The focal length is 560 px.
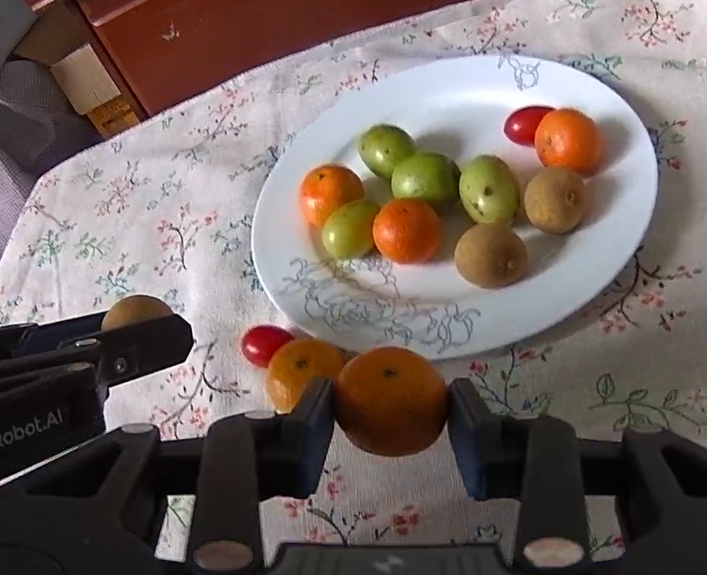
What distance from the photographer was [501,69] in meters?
0.305

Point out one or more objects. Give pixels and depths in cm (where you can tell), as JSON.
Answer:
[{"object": "mandarin", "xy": [393, 399], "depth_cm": 13.5}, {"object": "loose tomato", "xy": [266, 342]}]

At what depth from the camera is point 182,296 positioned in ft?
0.990

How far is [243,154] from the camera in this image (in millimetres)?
364

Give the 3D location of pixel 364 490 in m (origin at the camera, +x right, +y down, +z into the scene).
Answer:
(0.003, 0.076, 0.201)

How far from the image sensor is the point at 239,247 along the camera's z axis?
1.002 ft

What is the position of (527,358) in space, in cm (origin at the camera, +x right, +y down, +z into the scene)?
(6.6, 2.7, 20.6)

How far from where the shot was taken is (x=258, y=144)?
36.7 centimetres

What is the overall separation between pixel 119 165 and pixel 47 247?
0.291ft

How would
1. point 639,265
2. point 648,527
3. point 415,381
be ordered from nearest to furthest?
point 648,527 < point 415,381 < point 639,265

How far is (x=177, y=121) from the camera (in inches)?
16.64

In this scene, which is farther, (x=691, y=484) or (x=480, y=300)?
(x=480, y=300)

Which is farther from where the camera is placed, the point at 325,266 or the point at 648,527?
the point at 325,266

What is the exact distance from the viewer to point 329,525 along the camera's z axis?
196 millimetres

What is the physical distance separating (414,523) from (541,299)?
0.320 ft

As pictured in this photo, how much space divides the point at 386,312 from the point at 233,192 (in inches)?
5.97

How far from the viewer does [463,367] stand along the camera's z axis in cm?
21.5
